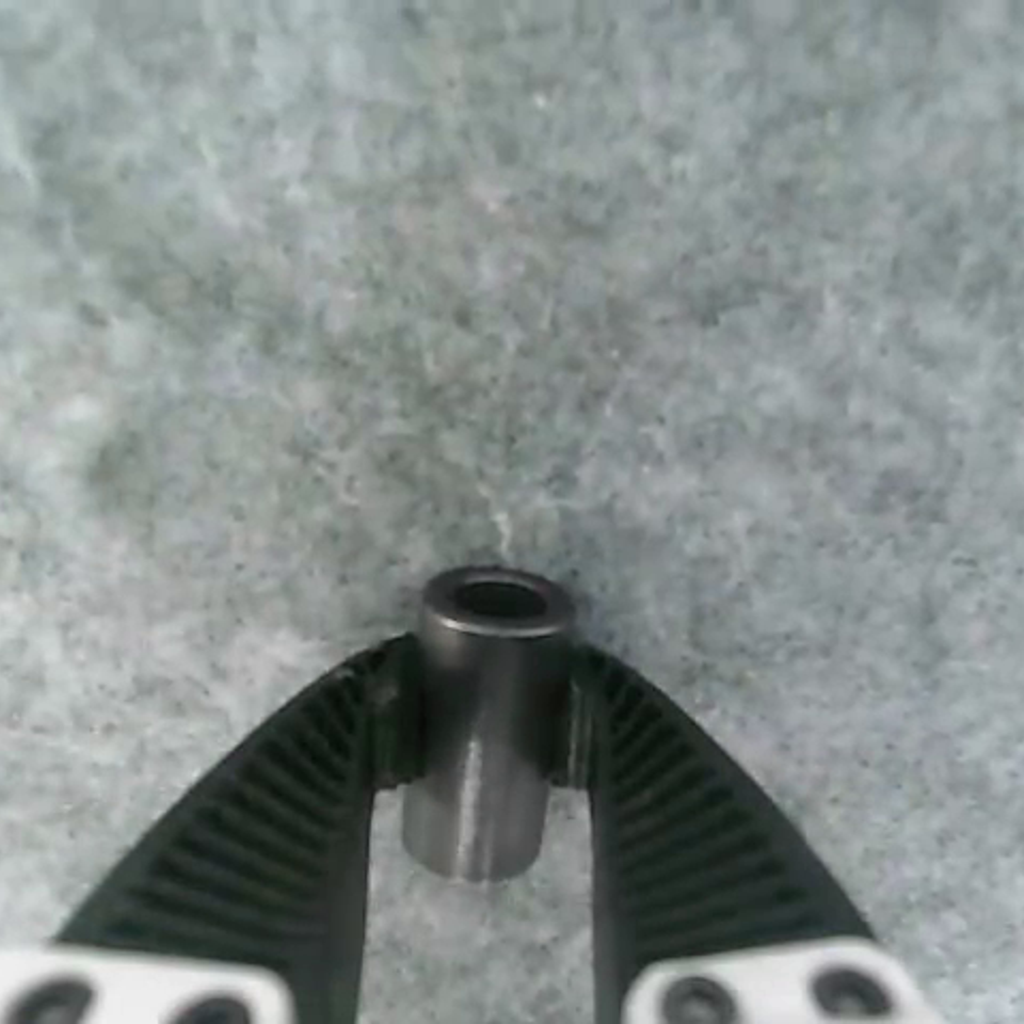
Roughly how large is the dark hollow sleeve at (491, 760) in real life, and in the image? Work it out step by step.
True span ≈ 3.9 cm
Opposite edges: (482, 883), (507, 568)
Span in the image = √((507 - 482)² + (883 - 568)²) = 316 px
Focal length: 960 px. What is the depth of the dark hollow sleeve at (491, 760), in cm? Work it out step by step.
Distance from the camera = focal length · true span / span in the image = 960 · 3.9 / 316 = 11.8 cm
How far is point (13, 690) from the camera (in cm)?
13.0
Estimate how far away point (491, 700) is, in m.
0.109
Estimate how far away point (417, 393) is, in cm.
11.6
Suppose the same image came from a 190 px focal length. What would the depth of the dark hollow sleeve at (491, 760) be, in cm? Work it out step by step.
Distance from the camera = focal length · true span / span in the image = 190 · 3.9 / 316 = 2.3 cm
